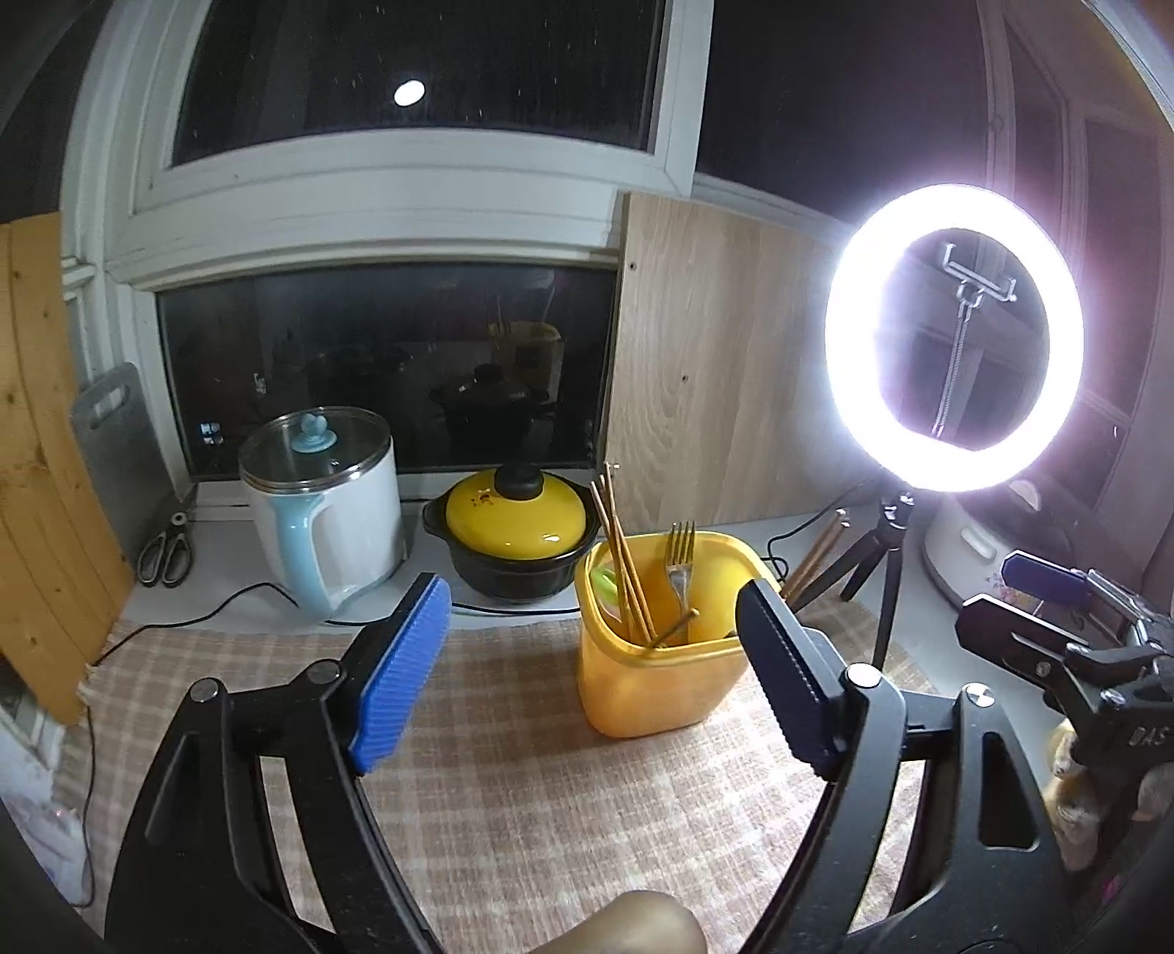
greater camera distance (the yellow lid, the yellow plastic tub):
the yellow lid
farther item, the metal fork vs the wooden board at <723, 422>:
the wooden board
